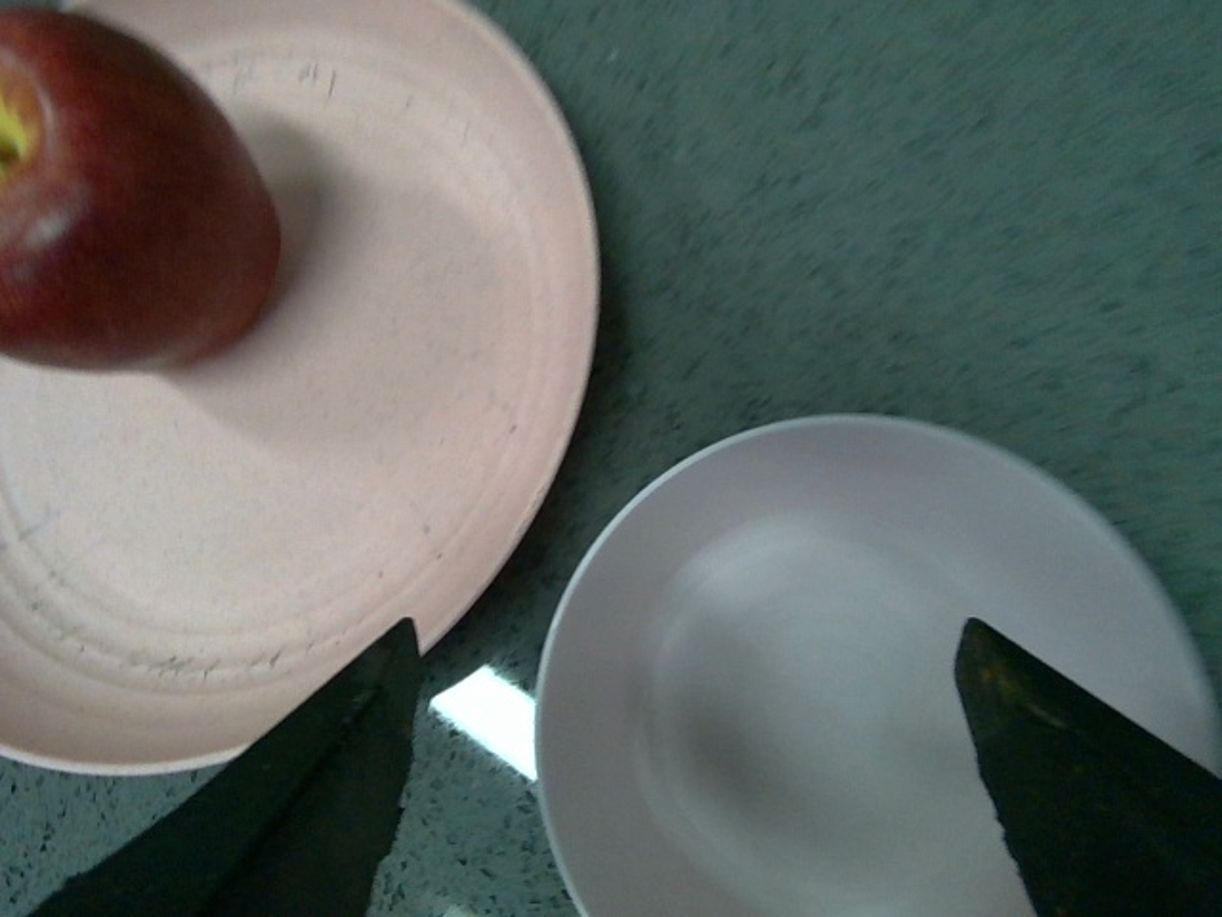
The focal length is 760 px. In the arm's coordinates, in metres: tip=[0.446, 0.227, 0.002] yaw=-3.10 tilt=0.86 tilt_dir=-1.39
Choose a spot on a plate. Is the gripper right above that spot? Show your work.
Plate: pixel (753, 740)
Spot straight below the gripper: (699, 678)
Error right in the picture ~ 0.012 m
Error up in the picture ~ -0.015 m
Picture right, in the arm's axes = (cos(yaw), sin(yaw)) = (cos(-3.10), sin(-3.10)) = (-0.999, -0.042)
Picture up, in the arm's axes = (-sin(yaw), cos(yaw)) = (0.042, -0.999)
Move = error right * picture right + error up * picture up = 0.012 * (-0.999, -0.042) + (-0.015) * (0.042, -0.999) = (-0.013, 0.014) m
New position = tip + move = (0.446, 0.227) + (-0.013, 0.014) = (0.433, 0.241) m
Distance to move = sqrt((-0.013)**2 + 0.014**2) = 0.019 m
Lined up (within 0.02 m)? 0.019 < 0.02, so yes
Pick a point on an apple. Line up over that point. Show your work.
Apple: pixel (138, 211)
Spot straight below the gripper: (699, 678)
Error right in the picture ~ -0.117 m
Error up in the picture ~ 0.094 m
Picture right, in the arm's axes = (cos(yaw), sin(yaw)) = (cos(-3.10), sin(-3.10)) = (-0.999, -0.042)
Picture up, in the arm's axes = (-sin(yaw), cos(yaw)) = (0.042, -0.999)
Move = error right * picture right + error up * picture up = -0.117 * (-0.999, -0.042) + 0.094 * (0.042, -0.999) = (0.121, -0.089) m
New position = tip + move = (0.446, 0.227) + (0.121, -0.089) = (0.567, 0.138) m
Distance to move = sqrt(0.121**2 + (-0.089)**2) = 0.150 m
Already lined up (within 0.02 m)? 0.150 >= 0.02, so no
